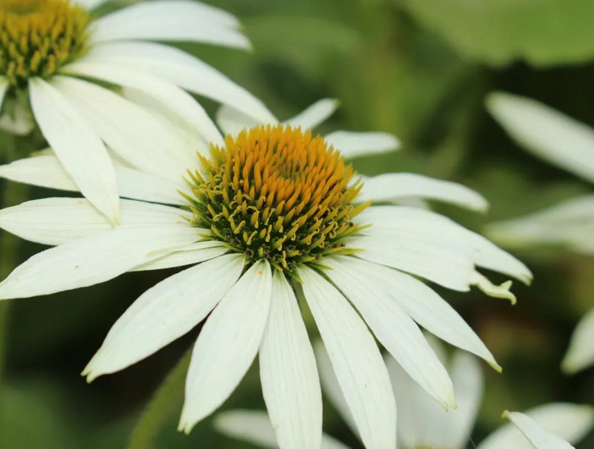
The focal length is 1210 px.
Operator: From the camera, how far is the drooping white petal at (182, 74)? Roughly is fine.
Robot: In this image, the depth of the drooping white petal at (182, 74) is roughly 22 cm.
